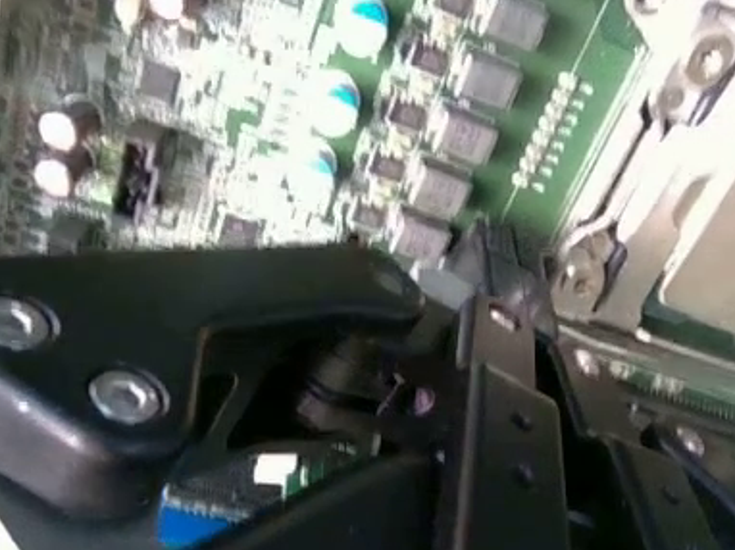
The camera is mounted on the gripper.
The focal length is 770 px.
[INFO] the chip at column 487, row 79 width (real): 1.0 cm
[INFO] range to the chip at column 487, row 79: 13.1 cm
